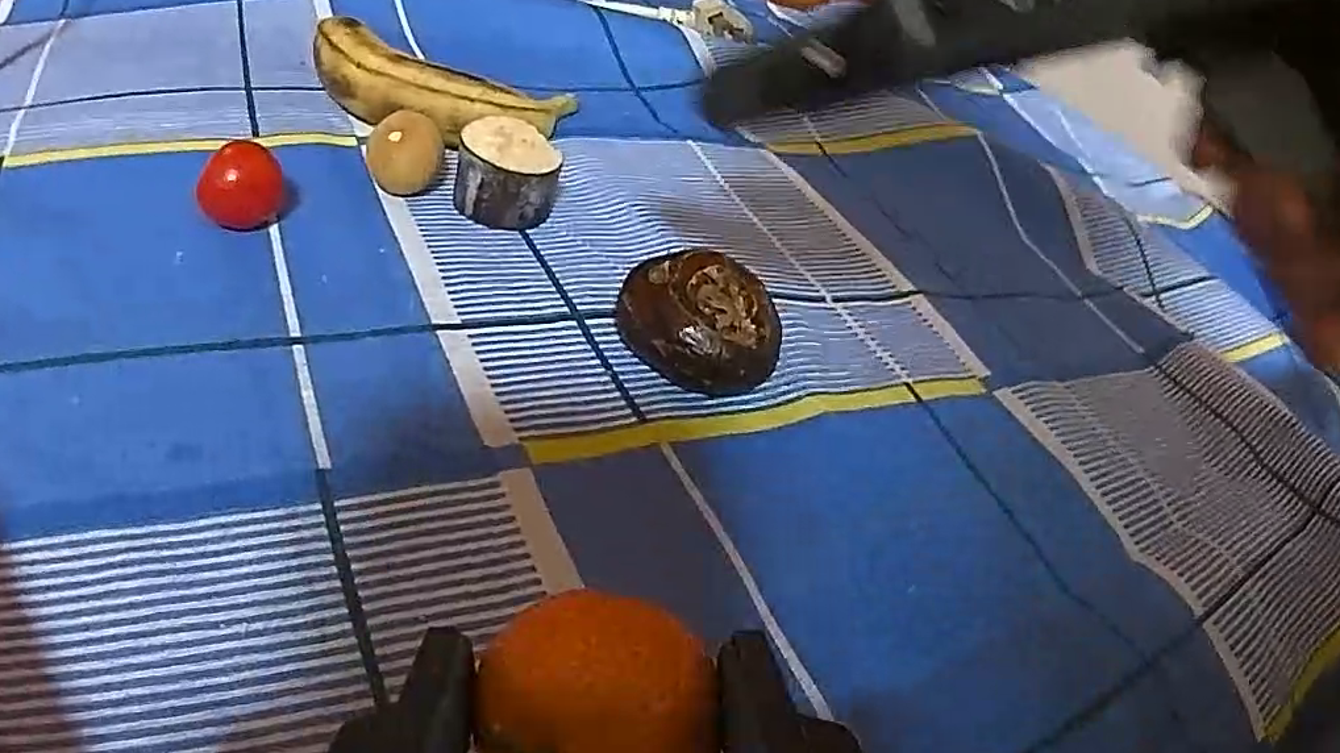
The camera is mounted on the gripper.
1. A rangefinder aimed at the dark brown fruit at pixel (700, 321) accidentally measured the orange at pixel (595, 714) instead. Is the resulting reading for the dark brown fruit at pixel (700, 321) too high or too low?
too low
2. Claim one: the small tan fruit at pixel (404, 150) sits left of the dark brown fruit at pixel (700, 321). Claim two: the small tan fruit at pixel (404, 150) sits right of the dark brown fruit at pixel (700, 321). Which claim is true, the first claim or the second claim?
the first claim
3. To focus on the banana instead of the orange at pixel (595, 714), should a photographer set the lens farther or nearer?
farther
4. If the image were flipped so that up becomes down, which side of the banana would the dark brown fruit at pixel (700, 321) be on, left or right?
right
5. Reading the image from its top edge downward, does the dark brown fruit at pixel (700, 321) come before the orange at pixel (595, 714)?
yes
